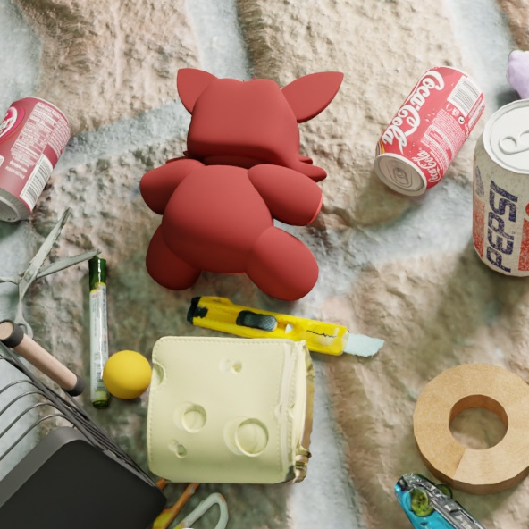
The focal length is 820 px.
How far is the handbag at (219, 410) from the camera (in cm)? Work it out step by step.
Edge pixels: (147, 410), (312, 410)
Physical size ≈ 12.5 cm
Size in the image = 312 - 147 = 165 px
Depth = focal length · physical size / size in the image = 820 · 12.5 / 165 = 62.1 cm
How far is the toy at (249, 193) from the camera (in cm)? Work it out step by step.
Edge pixels: (269, 79), (269, 296)
Physical size ≈ 18.6 cm
Size in the image = 296 - 79 = 217 px
Depth = focal length · physical size / size in the image = 820 · 18.6 / 217 = 70.3 cm
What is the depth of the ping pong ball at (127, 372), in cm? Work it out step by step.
Edge pixels: (102, 374), (151, 374)
Physical size ≈ 4.1 cm
Size in the image = 151 - 102 = 49 px
Depth = focal length · physical size / size in the image = 820 · 4.1 / 49 = 68.6 cm
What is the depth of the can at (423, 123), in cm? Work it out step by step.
Edge pixels: (465, 74), (391, 188)
Physical size ≈ 11.9 cm
Size in the image = √((465 - 391)² + (188 - 74)²) = 136 px
Depth = focal length · physical size / size in the image = 820 · 11.9 / 136 = 71.8 cm
